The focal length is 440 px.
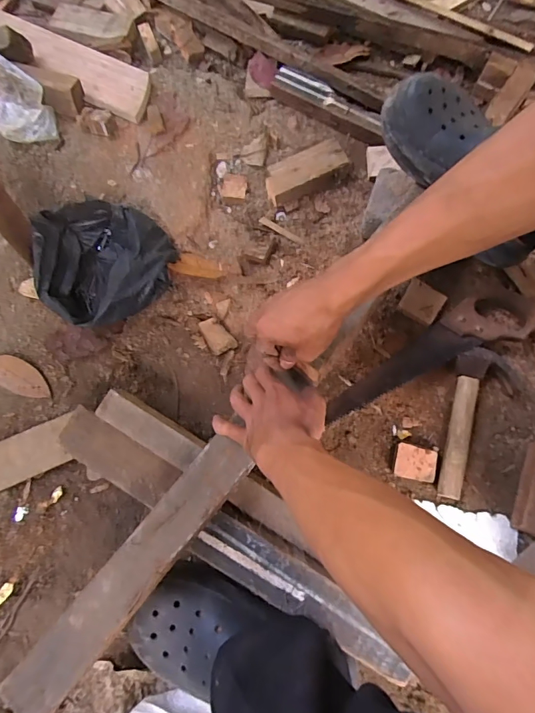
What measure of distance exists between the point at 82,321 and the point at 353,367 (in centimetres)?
39.5

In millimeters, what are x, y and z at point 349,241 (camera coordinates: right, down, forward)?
(132, -186, 707)

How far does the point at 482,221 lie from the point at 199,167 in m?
0.58

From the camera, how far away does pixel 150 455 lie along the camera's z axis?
21.69 inches

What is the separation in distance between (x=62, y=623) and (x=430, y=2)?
118.6 cm

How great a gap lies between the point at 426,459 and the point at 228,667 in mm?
350

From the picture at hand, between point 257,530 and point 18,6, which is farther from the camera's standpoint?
point 18,6

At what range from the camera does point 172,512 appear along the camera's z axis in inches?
18.55

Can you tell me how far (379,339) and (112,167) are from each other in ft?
1.77

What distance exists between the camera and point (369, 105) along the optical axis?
77.7cm

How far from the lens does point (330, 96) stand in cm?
76.6

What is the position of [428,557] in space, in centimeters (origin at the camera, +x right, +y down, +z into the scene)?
(7.0, 8.7, 19.0)

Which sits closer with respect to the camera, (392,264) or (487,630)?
(487,630)

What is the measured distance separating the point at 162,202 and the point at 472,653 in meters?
0.73

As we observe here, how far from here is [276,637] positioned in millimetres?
422

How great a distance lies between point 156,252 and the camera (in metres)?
0.65

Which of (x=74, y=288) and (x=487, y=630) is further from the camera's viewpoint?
(x=74, y=288)

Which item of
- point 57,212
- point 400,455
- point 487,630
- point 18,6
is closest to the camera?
point 487,630

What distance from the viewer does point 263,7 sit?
2.700 ft

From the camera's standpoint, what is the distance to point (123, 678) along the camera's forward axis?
1.682 ft

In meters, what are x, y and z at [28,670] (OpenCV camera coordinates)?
(-0.226, 0.297, 0.413)

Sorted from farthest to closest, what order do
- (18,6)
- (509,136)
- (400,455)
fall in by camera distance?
(18,6)
(400,455)
(509,136)

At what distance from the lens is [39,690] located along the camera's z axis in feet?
1.35
